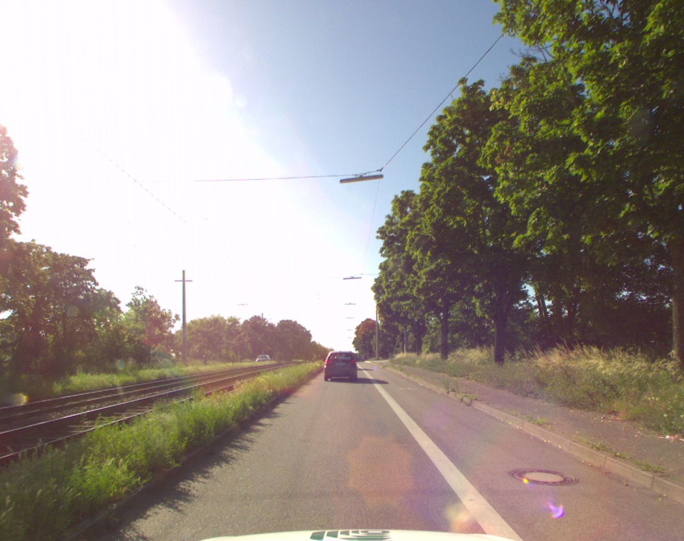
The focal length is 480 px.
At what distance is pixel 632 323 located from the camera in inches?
1010

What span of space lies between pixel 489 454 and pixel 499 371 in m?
11.4

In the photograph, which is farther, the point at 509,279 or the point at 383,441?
the point at 509,279

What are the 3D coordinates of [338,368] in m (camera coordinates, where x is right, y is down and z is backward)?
(-0.14, 4.66, -22.83)

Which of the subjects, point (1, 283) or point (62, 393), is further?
point (1, 283)

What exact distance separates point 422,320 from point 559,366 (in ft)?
98.4

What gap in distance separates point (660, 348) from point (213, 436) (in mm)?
23306

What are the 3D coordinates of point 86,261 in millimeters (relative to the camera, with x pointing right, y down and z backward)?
(-20159, -514, -38881)

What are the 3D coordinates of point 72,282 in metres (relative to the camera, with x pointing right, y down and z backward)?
(-23.15, 1.15, -42.02)

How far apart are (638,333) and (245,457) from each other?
1993cm

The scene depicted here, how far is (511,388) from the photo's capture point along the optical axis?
13926 mm

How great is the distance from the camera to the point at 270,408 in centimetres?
1223

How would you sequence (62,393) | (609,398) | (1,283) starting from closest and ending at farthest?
1. (609,398)
2. (62,393)
3. (1,283)

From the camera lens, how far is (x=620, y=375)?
9430mm

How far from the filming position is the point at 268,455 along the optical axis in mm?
6579

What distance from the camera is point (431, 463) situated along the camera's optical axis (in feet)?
19.9

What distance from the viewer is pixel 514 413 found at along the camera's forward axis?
985 centimetres

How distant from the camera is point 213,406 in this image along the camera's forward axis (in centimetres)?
825

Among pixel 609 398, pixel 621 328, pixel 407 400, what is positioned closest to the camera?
pixel 609 398

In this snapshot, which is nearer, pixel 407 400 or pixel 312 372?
pixel 407 400

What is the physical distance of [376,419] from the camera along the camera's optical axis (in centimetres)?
995

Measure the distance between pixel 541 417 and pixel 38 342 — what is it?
129 feet

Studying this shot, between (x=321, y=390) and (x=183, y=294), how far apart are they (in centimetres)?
4154
